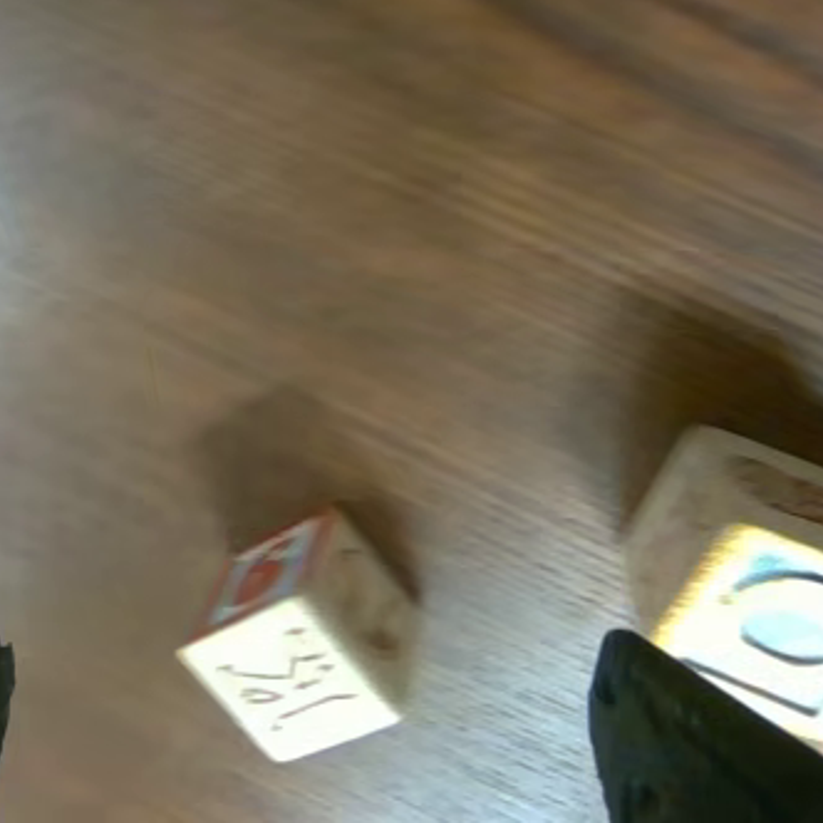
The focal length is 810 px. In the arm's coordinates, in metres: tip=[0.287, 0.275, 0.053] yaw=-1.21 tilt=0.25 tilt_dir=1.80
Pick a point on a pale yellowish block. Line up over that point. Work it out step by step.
Pale yellowish block: pixel (298, 650)
Spot straight below the gripper: (377, 439)
Gap right in the image ≈ -0.007 m
Gap up in the image ≈ -0.024 m
Image right, in the arm's axes = (cos(yaw), sin(yaw)) = (cos(-1.21), sin(-1.21)) = (0.353, -0.936)
Image up, in the arm's axes = (-sin(yaw), cos(yaw)) = (0.936, 0.353)
Move = gap right * image right + gap up * image up = -0.007 * (0.353, -0.936) + (-0.024) * (0.936, 0.353) = (-0.025, -0.002) m
Target = tip + move = (0.287, 0.275) + (-0.025, -0.002) = (0.262, 0.273) m
Length of the move = sqrt((-0.025)^2 + (-0.002)^2) = 0.025 m
Already lined up (within 0.02 m)? 0.025 >= 0.02, so no
